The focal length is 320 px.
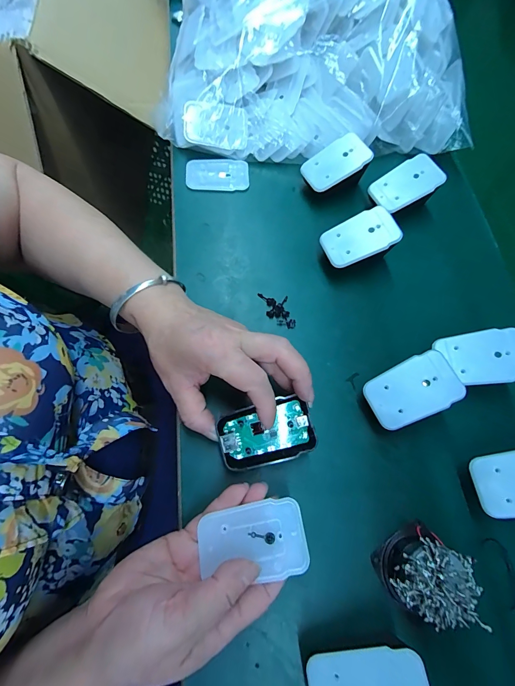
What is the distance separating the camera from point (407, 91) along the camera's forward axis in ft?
1.13

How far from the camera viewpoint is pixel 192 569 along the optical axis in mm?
211

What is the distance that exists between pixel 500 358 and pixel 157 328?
0.28 m

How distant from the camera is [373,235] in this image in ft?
1.02

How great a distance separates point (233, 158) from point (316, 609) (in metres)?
0.44

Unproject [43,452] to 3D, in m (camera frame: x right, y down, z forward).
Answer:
(-0.121, 0.062, 0.183)

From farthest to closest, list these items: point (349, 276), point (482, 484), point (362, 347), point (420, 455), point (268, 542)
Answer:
1. point (349, 276)
2. point (362, 347)
3. point (420, 455)
4. point (482, 484)
5. point (268, 542)

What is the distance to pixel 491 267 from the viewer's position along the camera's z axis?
1.127ft

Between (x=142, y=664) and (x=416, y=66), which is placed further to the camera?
(x=416, y=66)

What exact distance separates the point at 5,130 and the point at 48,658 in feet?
1.58

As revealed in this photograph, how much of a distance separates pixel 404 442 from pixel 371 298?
14.0 centimetres

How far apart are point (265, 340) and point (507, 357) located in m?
0.20

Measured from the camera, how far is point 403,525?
0.25 meters

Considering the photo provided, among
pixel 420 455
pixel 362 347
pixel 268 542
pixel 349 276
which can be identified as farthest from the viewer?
pixel 349 276

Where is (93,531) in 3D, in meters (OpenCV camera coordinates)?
(-0.130, 0.150, 0.257)

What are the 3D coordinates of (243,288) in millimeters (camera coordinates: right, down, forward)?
(-14, -55, 324)

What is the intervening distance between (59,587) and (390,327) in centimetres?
35.3

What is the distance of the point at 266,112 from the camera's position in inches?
14.19

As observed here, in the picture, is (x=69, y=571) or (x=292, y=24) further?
(x=292, y=24)

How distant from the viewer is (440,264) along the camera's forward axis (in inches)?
13.78

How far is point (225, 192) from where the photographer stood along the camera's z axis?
1.195ft

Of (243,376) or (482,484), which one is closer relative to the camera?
(243,376)

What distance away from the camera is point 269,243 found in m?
0.35
